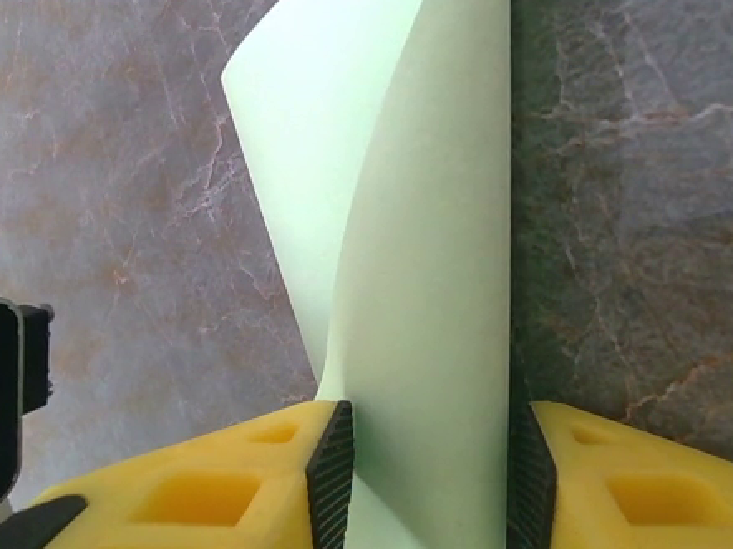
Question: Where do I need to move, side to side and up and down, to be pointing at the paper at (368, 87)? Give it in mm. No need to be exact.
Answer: left by 11 and up by 41

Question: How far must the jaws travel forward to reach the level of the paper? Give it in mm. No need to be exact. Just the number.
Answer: 34

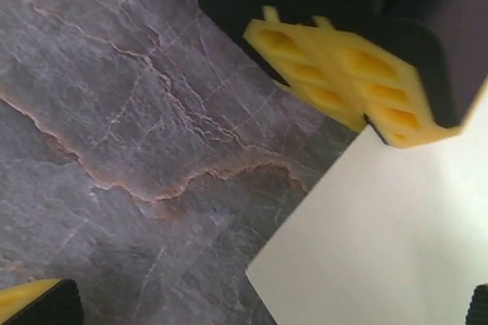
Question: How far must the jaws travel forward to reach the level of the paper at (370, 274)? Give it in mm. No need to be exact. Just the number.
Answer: 39

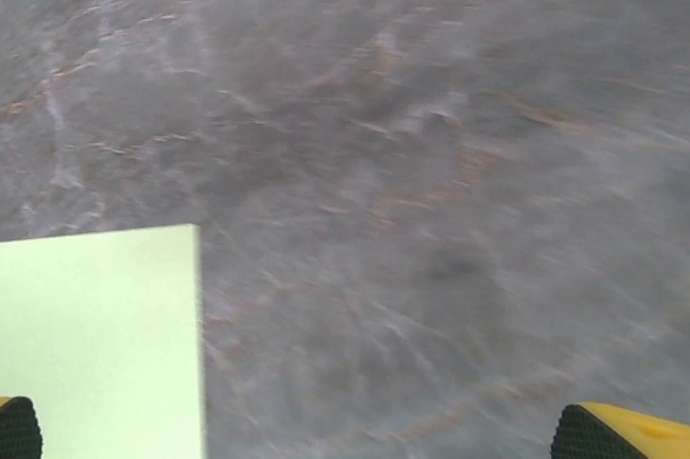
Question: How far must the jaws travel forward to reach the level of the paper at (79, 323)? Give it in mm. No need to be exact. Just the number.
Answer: 99

